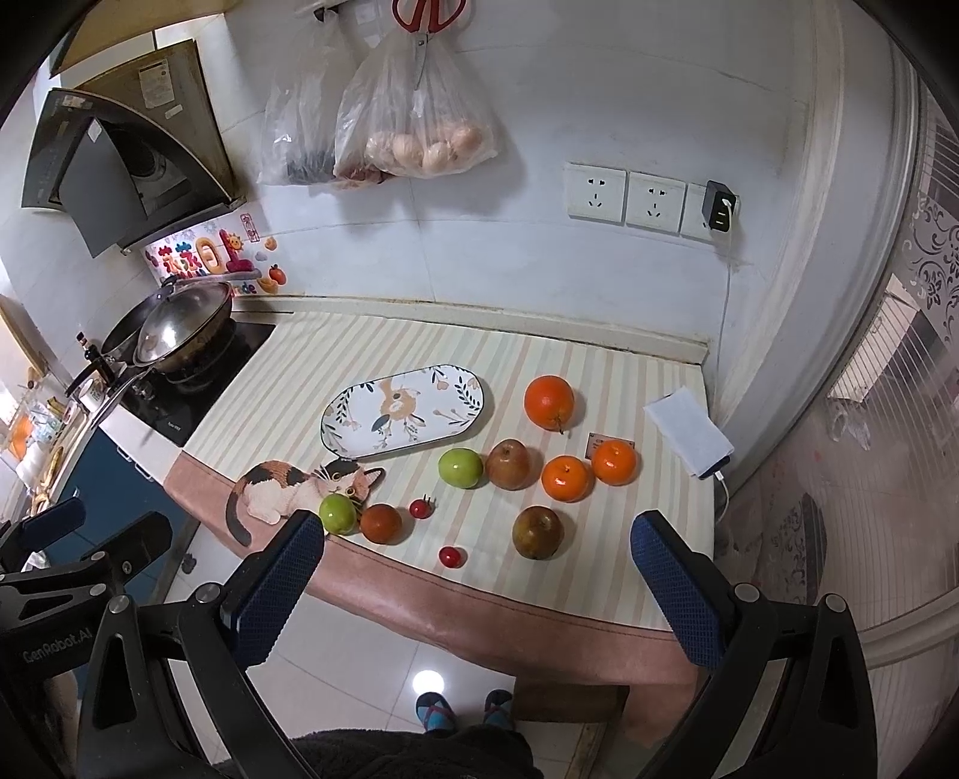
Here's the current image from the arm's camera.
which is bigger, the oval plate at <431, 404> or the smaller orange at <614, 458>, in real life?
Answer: The oval plate.
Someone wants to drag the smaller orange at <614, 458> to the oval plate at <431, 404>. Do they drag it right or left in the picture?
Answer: Left.
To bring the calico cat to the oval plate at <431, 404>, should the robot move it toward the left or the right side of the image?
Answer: Right.
